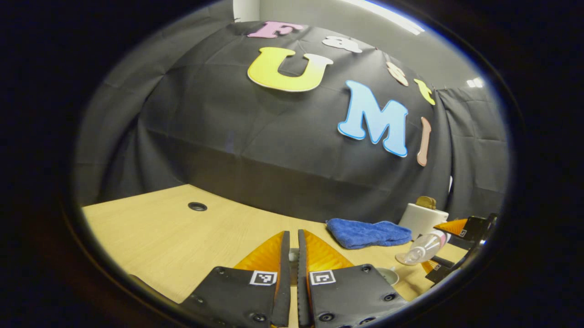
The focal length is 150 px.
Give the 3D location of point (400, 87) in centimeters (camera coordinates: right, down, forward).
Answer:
(65.4, -55.1, 55.3)

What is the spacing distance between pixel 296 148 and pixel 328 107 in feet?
0.762

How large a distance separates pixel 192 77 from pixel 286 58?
0.461 m

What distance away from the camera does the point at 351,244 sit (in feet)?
1.066

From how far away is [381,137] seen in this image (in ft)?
1.762

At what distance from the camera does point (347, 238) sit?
0.347 metres

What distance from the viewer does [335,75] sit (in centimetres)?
52.4

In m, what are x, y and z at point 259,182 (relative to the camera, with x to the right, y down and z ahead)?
(-0.113, 0.059, 0.500)

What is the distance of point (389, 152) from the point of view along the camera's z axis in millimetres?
539

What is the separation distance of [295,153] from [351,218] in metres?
0.380

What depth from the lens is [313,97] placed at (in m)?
0.514

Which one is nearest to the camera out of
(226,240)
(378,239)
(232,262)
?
(232,262)

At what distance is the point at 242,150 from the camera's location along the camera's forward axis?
0.485m

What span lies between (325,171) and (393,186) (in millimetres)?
348

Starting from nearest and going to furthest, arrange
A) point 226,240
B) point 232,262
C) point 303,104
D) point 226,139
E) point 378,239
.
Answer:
1. point 232,262
2. point 226,240
3. point 378,239
4. point 226,139
5. point 303,104

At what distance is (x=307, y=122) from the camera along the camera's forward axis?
0.512 m

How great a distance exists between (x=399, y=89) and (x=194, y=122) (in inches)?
41.95

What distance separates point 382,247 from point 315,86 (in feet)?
2.360

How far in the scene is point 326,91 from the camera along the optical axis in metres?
0.519

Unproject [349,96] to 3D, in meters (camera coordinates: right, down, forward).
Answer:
(0.250, -0.352, 0.528)

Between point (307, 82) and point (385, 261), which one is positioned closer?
point (385, 261)

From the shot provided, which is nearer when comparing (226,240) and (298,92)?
(226,240)

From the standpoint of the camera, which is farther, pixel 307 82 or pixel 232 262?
pixel 307 82
